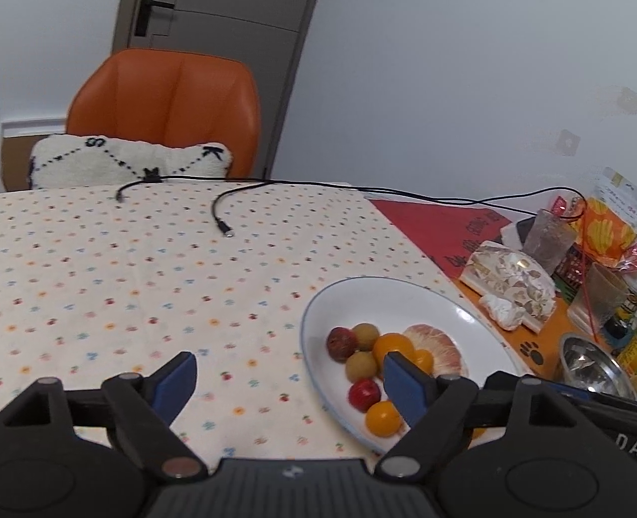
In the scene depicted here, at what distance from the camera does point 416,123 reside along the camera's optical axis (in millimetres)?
1130

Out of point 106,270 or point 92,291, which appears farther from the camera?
point 106,270

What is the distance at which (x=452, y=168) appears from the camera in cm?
103.4

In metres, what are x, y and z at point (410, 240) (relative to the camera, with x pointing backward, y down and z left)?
(-0.566, -0.029, -0.142)

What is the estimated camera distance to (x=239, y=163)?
0.81m

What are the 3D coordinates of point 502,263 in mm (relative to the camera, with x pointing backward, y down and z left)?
(-457, 5, -247)

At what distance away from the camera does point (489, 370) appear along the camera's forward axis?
1.035 ft

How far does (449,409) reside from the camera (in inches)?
3.26

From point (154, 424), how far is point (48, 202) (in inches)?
17.46

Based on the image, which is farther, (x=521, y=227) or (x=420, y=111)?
(x=420, y=111)

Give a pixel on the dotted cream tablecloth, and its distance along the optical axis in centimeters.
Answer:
(69, 286), 28.1 centimeters

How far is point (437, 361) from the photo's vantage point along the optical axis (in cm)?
31.3

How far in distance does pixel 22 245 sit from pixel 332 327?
32.8 centimetres

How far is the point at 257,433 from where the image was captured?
231 mm

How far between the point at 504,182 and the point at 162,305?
2.944ft

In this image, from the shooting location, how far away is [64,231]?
0.34 m

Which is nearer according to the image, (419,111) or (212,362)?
(212,362)

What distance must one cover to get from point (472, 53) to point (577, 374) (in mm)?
930
